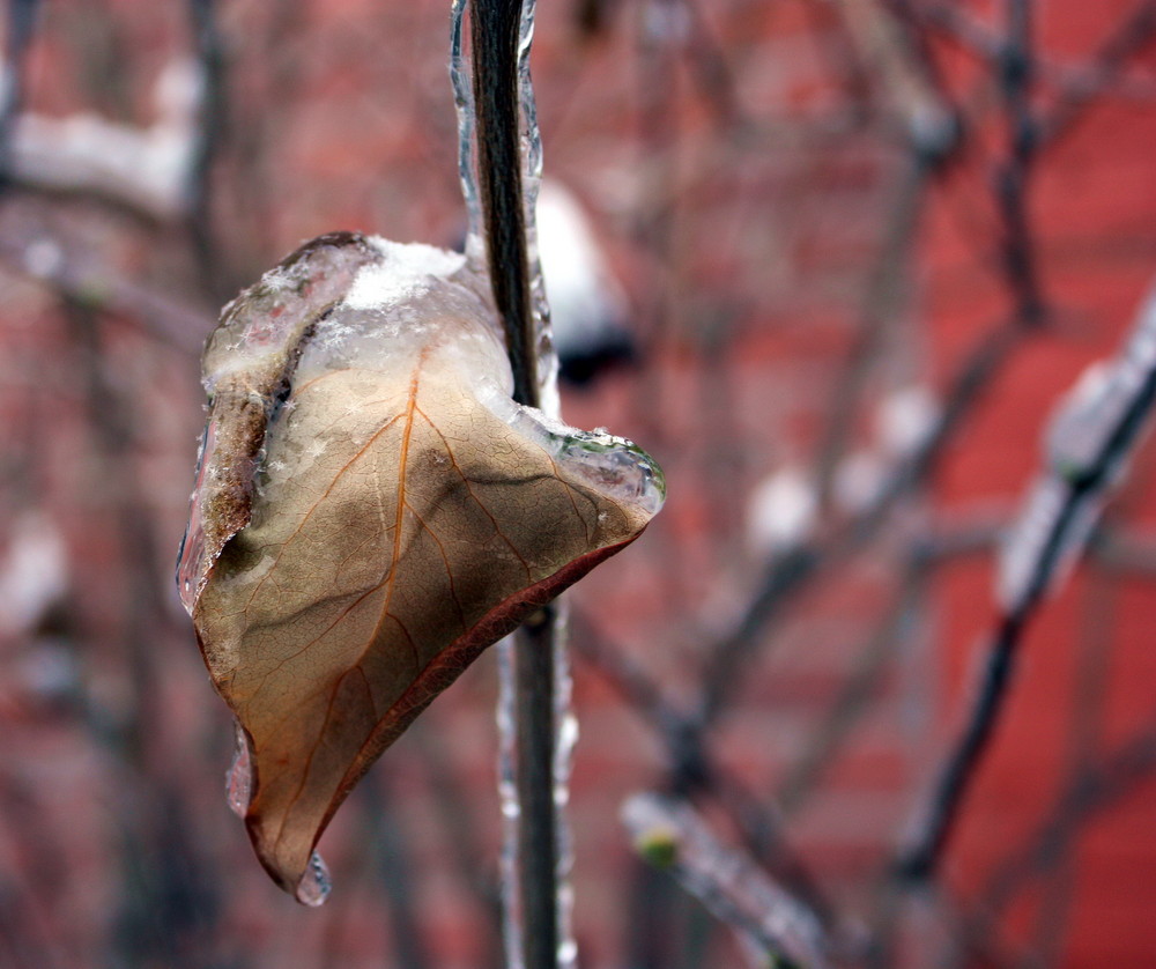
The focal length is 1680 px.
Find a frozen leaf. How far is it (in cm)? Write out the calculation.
Pixel: (375, 517)
Edge pixels: (278, 882), (444, 253)
Size in pixels = sqrt((444 - 278)^2 + (882 - 253)^2) = 651 px
Real size: about 5.5 cm
Distance = focal length * real size / size in pixels = 1680 * 5.5 / 651 = 14.2 cm
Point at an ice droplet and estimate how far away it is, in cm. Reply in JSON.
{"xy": [239, 776], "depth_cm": 14.6}
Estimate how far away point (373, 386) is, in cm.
14.3
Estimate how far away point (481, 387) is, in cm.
14.2
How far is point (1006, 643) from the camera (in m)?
0.210
